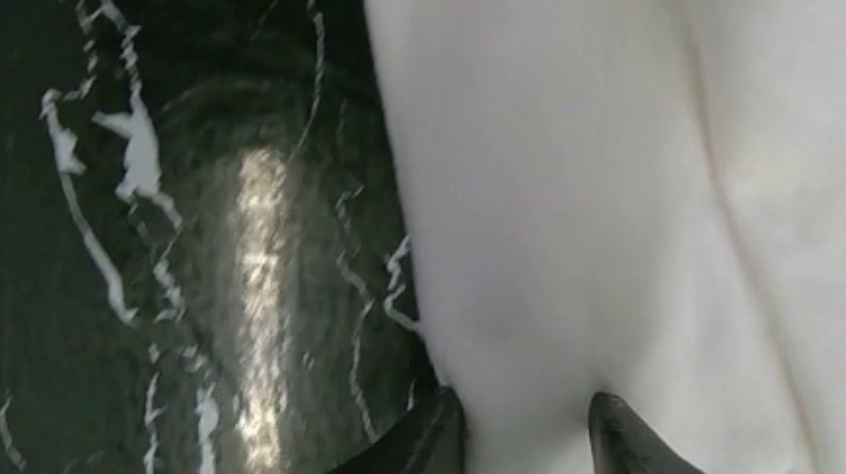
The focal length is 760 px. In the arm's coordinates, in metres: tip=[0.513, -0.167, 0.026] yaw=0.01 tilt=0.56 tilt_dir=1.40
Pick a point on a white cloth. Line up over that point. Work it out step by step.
White cloth: at (771, 140)
Going straight down, the gripper lands at: (526, 402)
Error right in the image ~ 0.045 m
Error up in the image ~ 0.052 m
Image right, in the arm's axes = (cos(yaw), sin(yaw)) = (cos(0.01), sin(0.01)) = (1.000, 0.010)
Image up, in the arm's axes = (-sin(yaw), cos(yaw)) = (-0.010, 1.000)
Move = error right * image right + error up * image up = 0.045 * (1.000, 0.010) + 0.052 * (-0.010, 1.000) = (0.044, 0.052) m
Goal = tip + move = (0.513, -0.167) + (0.044, 0.052) = (0.557, -0.115) m
Distance to move = sqrt(0.044**2 + 0.052**2) = 0.068 m
Lined up before moving (within 0.02 m)? 0.068 >= 0.02, so no
